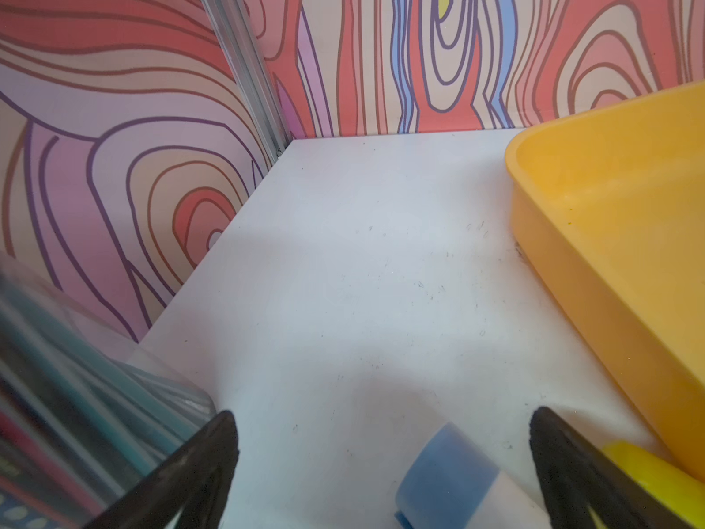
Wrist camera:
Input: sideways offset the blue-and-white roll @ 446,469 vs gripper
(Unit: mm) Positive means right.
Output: 28
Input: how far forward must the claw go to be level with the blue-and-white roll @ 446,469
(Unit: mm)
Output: 14
